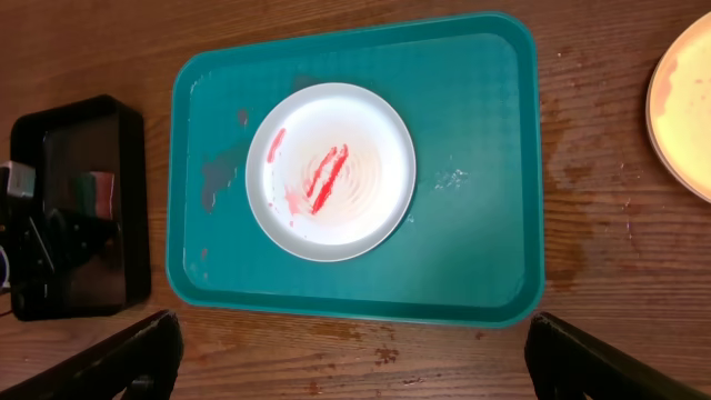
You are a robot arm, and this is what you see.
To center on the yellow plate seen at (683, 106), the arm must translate right.
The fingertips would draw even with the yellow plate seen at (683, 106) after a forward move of 24 centimetres.
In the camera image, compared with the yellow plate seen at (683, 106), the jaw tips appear lower.
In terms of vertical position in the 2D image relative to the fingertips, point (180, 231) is further up.
